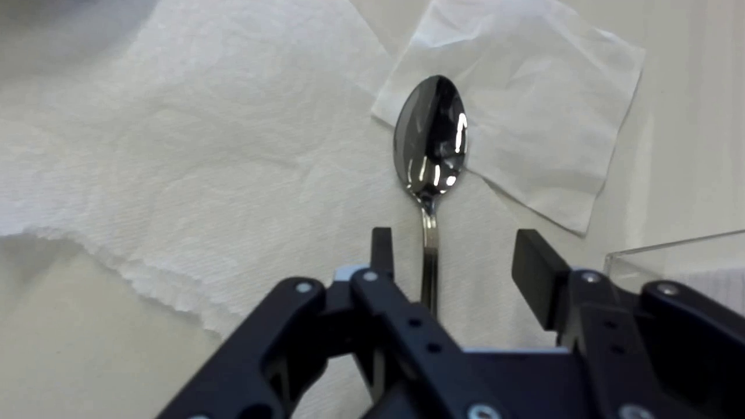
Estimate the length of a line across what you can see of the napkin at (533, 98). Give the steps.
Physical size ~ 12.3 cm
Opposite edges: (415, 31), (614, 144)
Size in pixels = sqrt((614 - 415)**2 + (144 - 31)**2) = 229 px
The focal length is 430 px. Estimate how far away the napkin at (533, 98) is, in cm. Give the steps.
Depth = focal length * physical size / size in pixels = 430 * 12.3 / 229 = 23.1 cm
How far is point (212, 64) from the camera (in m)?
0.187
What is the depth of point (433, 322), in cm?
9.7
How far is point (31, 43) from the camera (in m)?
0.171
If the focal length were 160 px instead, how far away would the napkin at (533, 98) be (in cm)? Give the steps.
Depth = focal length * physical size / size in pixels = 160 * 12.3 / 229 = 8.6 cm
